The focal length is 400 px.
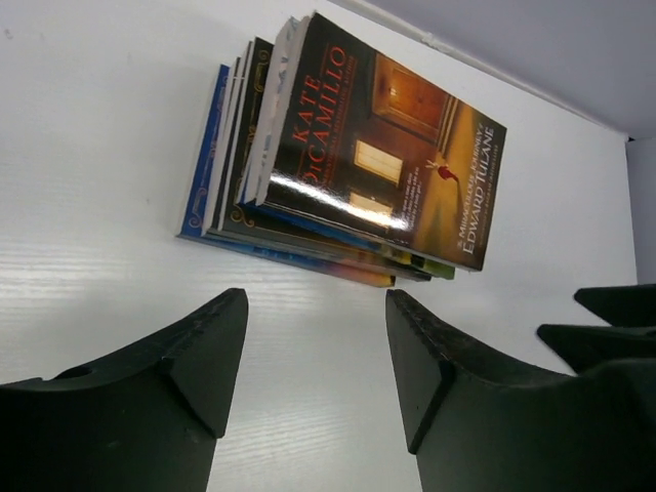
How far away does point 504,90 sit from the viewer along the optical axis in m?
0.570

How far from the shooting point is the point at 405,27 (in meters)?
0.485

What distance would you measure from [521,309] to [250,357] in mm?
379

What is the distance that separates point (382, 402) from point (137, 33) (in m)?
0.397

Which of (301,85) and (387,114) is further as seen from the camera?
(387,114)

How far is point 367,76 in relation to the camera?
27.1 cm

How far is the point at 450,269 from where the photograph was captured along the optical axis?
35.9 cm

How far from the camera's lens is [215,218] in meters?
0.277

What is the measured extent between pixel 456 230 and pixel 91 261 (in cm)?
27.3

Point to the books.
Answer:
(349, 163)

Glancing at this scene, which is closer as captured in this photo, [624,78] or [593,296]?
[593,296]

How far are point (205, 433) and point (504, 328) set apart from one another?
48.8 centimetres

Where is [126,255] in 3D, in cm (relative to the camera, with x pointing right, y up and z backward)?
(-15.3, -0.3, -29.8)

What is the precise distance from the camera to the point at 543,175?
0.598 meters

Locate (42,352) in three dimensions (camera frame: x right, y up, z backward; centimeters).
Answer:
(-19.3, -6.7, -26.6)

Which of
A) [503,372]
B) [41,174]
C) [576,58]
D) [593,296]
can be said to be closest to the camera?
[503,372]

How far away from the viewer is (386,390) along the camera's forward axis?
40.8 centimetres

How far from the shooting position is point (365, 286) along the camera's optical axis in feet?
1.336
